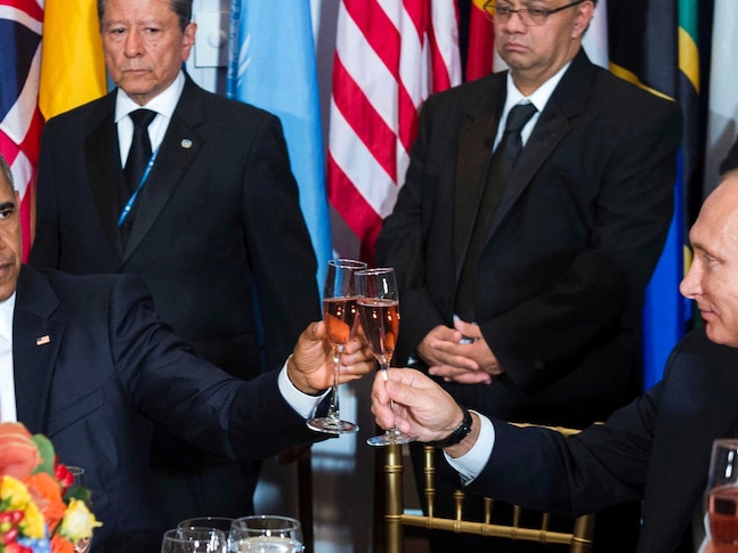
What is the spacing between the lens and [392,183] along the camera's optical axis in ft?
14.7

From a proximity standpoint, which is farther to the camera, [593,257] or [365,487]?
[365,487]

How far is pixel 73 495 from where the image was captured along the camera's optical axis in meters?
1.74

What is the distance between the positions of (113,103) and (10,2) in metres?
0.78

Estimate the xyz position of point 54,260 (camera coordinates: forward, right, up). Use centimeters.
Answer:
(407, -96, 5)

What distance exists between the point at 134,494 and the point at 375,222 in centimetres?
190

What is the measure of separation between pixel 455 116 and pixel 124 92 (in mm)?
1007

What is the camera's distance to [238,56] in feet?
14.7

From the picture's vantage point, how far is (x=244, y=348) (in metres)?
4.03

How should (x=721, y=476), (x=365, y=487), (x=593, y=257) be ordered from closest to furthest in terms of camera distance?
(x=721, y=476) → (x=593, y=257) → (x=365, y=487)

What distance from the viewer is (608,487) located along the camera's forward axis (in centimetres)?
273

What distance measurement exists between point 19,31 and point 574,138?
2.04 m

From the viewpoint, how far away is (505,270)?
373cm

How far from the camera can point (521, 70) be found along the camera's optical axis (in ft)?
12.5

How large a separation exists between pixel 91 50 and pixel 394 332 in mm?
2522

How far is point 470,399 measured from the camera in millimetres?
3758

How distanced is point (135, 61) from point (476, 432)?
6.17 feet

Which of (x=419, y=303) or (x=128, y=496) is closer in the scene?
(x=128, y=496)

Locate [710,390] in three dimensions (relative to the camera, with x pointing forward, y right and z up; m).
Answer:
(2.59, 0.66, -0.22)

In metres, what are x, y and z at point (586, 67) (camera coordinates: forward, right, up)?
(3.83, 0.62, 0.60)

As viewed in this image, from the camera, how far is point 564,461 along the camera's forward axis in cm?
273

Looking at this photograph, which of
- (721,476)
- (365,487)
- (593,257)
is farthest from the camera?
(365,487)

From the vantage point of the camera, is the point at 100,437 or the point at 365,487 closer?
the point at 100,437
